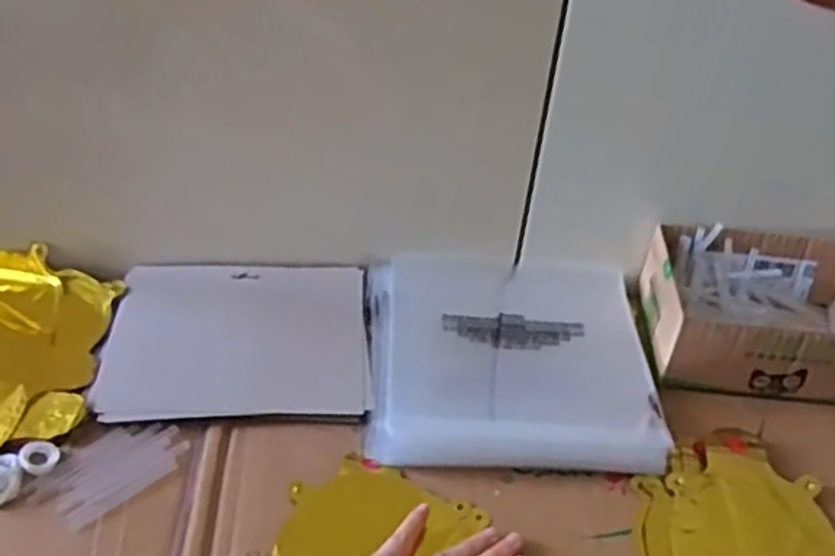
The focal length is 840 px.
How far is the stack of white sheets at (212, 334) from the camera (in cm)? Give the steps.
Edge pixels: (100, 351), (367, 346)
Real size ≈ 21.1 cm
Size in pixels = sqrt((367 - 100)^2 + (351 - 346)^2) = 267 px
Depth = focal length * real size / size in pixels = 840 * 21.1 / 267 = 66.4 cm
